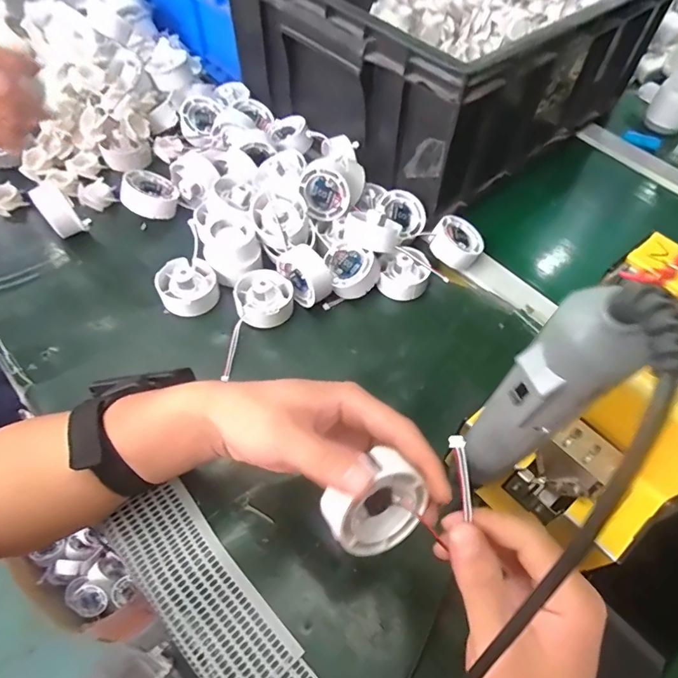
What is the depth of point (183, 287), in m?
0.428
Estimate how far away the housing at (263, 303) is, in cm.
44.2
